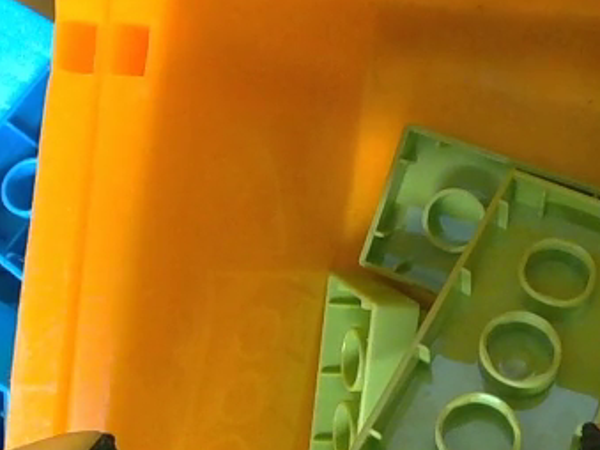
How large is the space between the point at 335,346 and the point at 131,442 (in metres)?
0.055

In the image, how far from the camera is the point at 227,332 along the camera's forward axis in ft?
0.416

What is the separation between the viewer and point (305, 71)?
0.134 meters

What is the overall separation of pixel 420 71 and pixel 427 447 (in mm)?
81

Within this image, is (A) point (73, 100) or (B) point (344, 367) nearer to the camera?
(A) point (73, 100)

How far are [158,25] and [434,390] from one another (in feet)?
0.239

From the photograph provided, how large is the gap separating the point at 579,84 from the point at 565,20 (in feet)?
0.044

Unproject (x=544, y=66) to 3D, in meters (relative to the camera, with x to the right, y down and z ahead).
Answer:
(0.051, -0.033, 0.141)

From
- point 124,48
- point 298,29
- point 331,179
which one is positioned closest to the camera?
point 124,48

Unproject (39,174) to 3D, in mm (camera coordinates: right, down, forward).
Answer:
(-37, -7, 101)

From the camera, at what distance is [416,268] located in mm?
144

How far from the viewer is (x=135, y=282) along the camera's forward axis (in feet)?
0.335

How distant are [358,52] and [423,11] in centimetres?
1.7

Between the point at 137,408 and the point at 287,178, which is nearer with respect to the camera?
the point at 137,408

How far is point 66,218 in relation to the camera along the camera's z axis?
0.099 m

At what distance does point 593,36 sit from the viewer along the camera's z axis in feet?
0.448

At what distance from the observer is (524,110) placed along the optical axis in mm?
144

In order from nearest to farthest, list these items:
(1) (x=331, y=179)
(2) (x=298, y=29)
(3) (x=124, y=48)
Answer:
1. (3) (x=124, y=48)
2. (2) (x=298, y=29)
3. (1) (x=331, y=179)

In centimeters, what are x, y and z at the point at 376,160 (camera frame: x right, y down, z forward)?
(1.8, -1.5, 15.8)

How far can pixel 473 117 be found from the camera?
0.149 metres

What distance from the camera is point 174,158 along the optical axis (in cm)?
10.4

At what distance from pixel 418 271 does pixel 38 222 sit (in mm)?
76

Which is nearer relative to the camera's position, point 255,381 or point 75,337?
point 75,337
